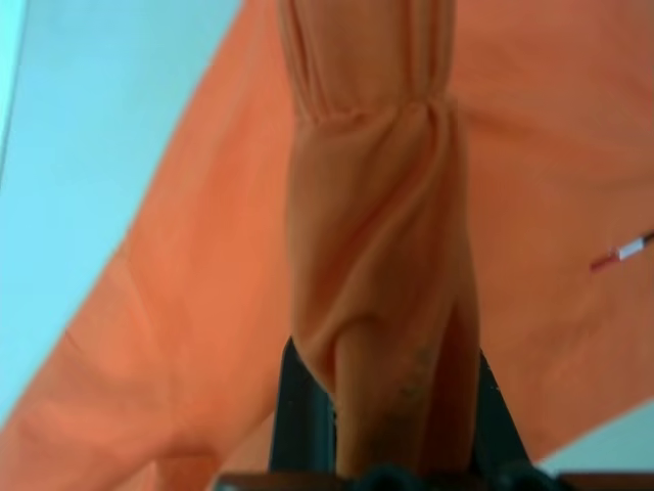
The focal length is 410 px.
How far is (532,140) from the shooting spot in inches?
6.34

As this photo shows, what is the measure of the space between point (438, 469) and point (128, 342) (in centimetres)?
17.0

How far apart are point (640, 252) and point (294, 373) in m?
0.16

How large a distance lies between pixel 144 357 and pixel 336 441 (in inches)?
6.18

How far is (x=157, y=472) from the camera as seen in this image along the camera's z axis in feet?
0.60

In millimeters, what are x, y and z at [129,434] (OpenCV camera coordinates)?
(-95, 89, 190)

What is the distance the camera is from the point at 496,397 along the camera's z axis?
0.07 meters

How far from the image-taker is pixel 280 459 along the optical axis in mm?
60

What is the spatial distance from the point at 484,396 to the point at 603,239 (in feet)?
0.42

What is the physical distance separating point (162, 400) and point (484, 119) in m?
0.19

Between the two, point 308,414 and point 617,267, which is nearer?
point 308,414

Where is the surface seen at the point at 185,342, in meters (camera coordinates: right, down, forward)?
(-0.066, 0.043, 0.187)

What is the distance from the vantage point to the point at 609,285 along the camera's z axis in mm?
159

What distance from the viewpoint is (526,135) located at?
16.1 centimetres

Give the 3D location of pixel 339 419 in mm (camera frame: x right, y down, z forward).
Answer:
(2, 26, 62)

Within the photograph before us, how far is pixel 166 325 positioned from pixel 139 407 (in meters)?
0.04

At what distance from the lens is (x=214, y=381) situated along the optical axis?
0.18 metres

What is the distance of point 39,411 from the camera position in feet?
0.64

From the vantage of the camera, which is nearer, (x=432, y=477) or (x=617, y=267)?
(x=432, y=477)

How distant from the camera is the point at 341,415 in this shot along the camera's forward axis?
6.2cm
